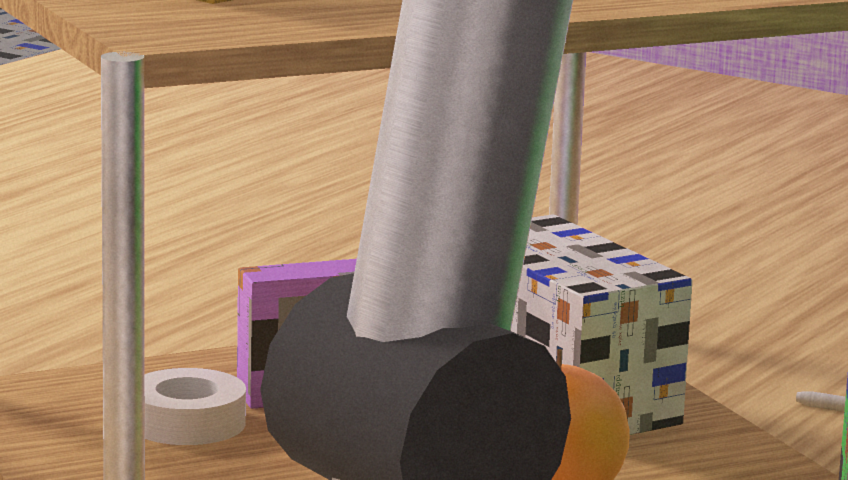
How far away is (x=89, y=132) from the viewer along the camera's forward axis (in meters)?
1.88

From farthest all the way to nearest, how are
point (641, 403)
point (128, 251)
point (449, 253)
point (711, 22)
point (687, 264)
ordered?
point (687, 264) > point (641, 403) > point (711, 22) > point (128, 251) > point (449, 253)

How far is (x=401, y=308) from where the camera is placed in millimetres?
861

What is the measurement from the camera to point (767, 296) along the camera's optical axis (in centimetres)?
155.8

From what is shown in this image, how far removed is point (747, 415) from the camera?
1362 mm

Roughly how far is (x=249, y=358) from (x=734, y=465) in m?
0.25

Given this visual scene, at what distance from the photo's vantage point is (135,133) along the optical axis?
100.0cm

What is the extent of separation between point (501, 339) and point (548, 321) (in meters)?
0.43

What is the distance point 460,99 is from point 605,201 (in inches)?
35.73

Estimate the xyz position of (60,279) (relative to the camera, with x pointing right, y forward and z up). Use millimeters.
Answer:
(-221, 1547, -24)

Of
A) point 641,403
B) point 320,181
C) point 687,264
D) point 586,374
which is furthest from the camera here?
point 320,181

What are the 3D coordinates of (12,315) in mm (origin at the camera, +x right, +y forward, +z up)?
(-239, 1481, -44)

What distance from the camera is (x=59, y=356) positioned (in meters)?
1.42

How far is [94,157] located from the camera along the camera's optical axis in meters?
1.81

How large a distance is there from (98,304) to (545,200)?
1.217 feet

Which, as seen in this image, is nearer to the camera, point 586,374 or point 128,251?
point 128,251

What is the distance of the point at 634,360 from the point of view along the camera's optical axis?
1280 mm

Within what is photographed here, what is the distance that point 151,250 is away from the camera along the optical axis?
160.8cm

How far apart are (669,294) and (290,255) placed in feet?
1.27

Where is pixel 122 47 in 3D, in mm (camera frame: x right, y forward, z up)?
(-120, 1012, 76)

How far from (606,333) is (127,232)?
1.093 feet

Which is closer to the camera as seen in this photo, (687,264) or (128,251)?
(128,251)
